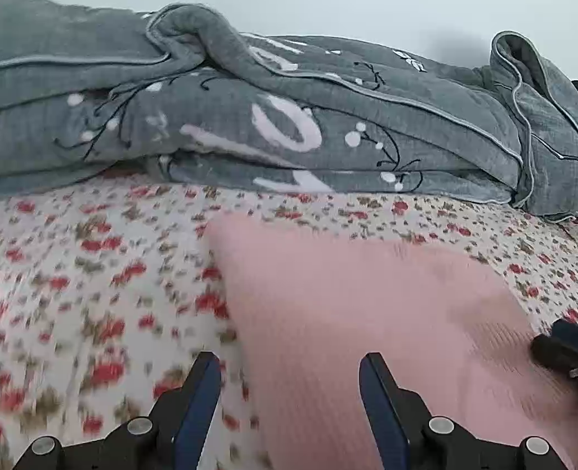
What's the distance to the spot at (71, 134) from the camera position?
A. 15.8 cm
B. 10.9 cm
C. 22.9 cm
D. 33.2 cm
D
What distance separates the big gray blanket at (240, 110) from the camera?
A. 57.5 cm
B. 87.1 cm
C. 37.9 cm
C
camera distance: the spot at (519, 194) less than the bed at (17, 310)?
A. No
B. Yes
A
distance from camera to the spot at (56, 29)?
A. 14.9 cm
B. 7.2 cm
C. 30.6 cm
C
